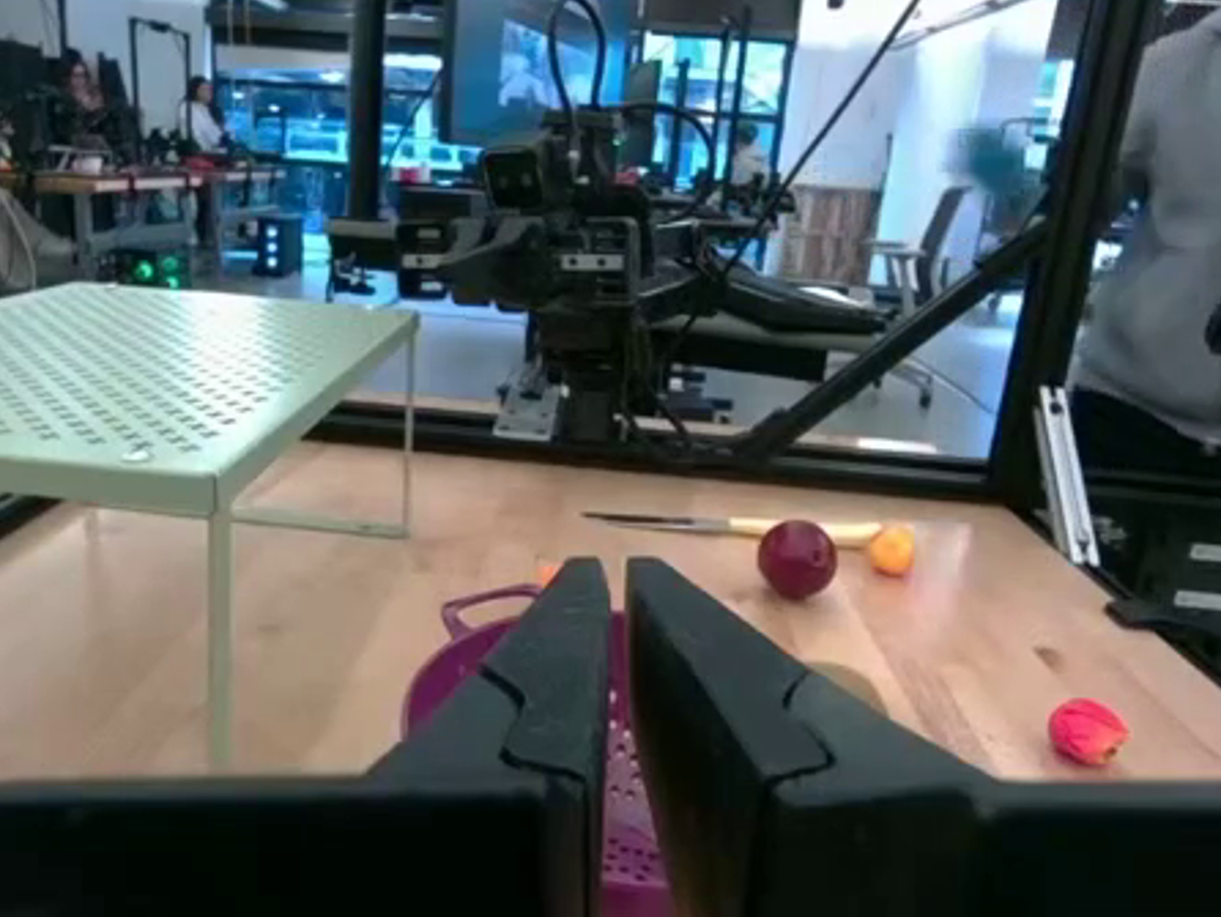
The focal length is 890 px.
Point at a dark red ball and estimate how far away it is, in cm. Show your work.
Pixel: (798, 551)
Edge pixels: (769, 530), (826, 586)
Apparent size = √((826 - 769)² + (586 - 530)²) = 80 px
Physical size ≈ 4.7 cm
Distance from the camera = focal length · physical size / apparent size = 890 · 4.7 / 80 = 52.3 cm
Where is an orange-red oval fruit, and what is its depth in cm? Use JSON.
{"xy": [1088, 734], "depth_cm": 40.6}
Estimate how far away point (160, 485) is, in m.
0.27
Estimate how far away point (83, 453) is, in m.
0.28
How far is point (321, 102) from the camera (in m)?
4.53
